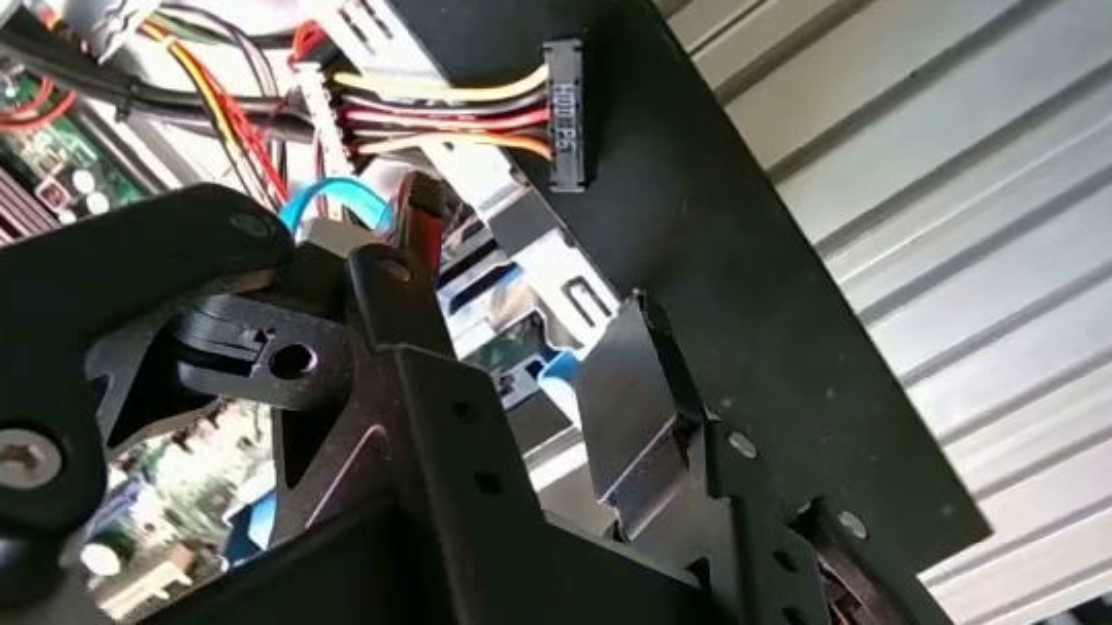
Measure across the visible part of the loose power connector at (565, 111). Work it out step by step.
Actual size ≈ 2.4 cm
Edge pixels: (562, 38), (570, 192)
Size in pixels = √((570 - 562)² + (192 - 38)²) = 154 px
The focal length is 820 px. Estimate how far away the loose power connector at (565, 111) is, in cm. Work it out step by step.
Depth = focal length × actual size / size in pixels = 820 × 2.4 / 154 = 12.8 cm
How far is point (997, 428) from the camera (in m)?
0.38
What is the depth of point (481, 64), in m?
0.14
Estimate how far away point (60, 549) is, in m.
0.06
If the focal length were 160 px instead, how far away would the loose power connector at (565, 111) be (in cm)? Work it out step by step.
Depth = focal length × actual size / size in pixels = 160 × 2.4 / 154 = 2.5 cm
